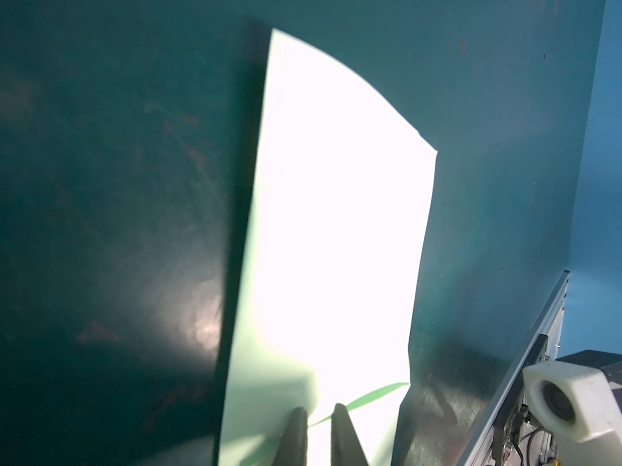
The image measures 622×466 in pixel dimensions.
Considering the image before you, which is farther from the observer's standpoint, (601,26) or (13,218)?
(601,26)

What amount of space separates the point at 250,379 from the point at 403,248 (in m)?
0.077

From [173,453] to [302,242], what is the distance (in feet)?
0.191

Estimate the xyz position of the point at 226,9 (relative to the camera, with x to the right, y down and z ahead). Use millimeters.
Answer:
(-18, -45, 64)

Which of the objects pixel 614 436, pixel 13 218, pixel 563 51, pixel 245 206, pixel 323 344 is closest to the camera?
pixel 13 218

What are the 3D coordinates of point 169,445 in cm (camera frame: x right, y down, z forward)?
(-3.4, 4.7, 6.7)

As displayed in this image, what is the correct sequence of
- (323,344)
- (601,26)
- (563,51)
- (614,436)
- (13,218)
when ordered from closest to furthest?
(13,218) < (323,344) < (614,436) < (563,51) < (601,26)

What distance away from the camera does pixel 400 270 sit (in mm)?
122

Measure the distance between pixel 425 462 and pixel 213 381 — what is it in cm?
17.7

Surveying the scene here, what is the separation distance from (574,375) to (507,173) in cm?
12.7

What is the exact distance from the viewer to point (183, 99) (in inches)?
2.39

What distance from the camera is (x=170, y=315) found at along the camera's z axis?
0.064 metres

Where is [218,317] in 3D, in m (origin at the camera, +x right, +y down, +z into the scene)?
(-0.023, 0.020, 0.071)

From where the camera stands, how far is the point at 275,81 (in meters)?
0.072

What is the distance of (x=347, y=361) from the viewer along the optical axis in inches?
4.19

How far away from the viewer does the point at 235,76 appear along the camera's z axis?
0.067 meters

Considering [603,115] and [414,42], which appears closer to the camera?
[414,42]

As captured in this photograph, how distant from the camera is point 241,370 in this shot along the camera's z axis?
76 millimetres

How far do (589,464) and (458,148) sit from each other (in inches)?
6.72

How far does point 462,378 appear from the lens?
20.2cm

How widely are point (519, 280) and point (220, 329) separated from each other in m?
0.308

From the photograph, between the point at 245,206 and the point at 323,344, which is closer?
the point at 245,206

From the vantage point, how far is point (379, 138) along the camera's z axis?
0.330 ft
